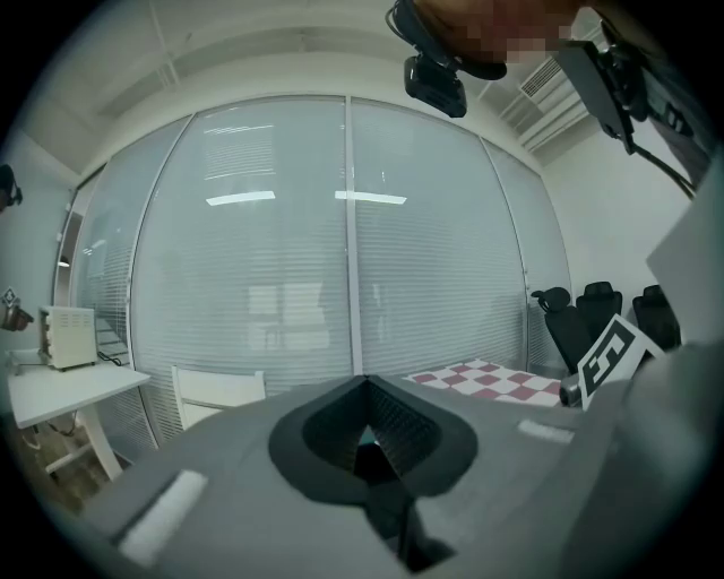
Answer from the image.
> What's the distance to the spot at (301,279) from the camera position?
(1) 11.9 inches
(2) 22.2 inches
(2)
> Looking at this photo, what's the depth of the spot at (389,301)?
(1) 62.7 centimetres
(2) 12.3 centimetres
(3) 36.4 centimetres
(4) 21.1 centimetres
(1)
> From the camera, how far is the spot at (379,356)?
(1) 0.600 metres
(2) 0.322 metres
(1)
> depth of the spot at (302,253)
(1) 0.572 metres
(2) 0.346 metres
(1)
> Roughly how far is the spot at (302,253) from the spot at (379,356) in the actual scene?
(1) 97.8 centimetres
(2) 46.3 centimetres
(2)
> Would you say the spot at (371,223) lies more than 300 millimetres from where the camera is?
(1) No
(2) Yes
(2)
